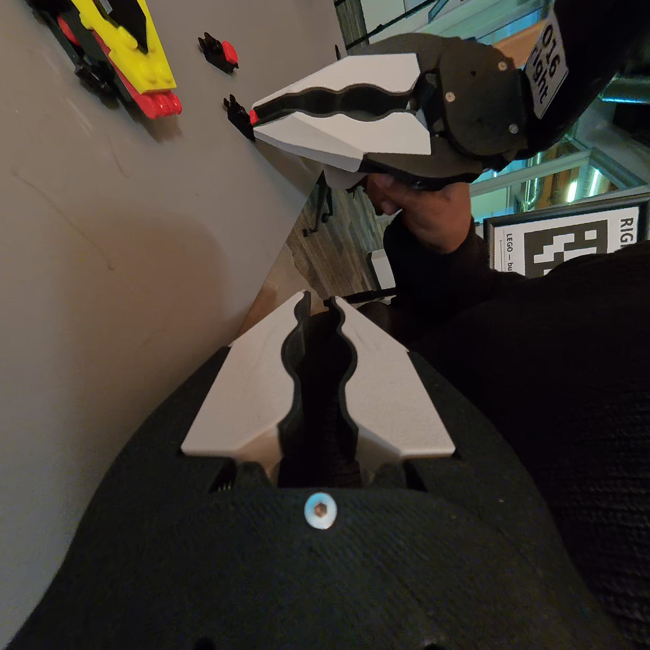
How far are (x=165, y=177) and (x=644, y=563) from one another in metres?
0.24

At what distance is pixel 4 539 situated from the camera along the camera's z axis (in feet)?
0.20

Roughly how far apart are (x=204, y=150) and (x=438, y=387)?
14.7 centimetres

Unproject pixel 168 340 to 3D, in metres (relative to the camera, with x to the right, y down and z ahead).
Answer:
(-0.059, 0.006, 0.102)

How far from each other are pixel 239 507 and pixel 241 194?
0.495 ft

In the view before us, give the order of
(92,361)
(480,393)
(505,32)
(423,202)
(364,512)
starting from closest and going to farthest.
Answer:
(364,512)
(92,361)
(480,393)
(423,202)
(505,32)

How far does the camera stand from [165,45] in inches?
4.67

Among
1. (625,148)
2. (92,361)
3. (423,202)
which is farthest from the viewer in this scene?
(625,148)

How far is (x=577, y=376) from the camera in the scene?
0.16 metres

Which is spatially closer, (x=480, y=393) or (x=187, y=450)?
(x=187, y=450)

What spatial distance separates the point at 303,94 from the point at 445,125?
8.3 cm

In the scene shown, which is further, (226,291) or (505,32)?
(505,32)

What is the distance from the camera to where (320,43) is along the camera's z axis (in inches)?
12.50

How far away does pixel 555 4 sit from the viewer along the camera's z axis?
0.13 metres

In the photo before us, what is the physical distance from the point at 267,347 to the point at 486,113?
186 millimetres

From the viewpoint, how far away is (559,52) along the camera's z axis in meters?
0.13

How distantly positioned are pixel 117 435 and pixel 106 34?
0.381ft

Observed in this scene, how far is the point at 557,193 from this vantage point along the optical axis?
3.97 meters

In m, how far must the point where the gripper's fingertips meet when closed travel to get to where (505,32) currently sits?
5.93

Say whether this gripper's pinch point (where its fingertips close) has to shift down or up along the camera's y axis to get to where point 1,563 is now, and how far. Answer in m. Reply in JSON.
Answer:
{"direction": "down", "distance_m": 0.067}

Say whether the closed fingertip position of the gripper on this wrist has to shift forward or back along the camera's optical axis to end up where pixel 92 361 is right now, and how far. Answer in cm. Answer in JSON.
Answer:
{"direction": "back", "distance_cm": 7.2}

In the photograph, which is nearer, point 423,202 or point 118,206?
point 118,206

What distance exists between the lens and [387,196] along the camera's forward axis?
216mm

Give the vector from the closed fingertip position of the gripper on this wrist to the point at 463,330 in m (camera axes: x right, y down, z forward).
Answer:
(0.114, 0.019, 0.071)

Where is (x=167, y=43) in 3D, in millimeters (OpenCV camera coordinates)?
(-69, -124, 120)

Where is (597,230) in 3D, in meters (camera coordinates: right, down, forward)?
(0.608, -0.212, 0.608)

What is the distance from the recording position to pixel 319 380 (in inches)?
7.93
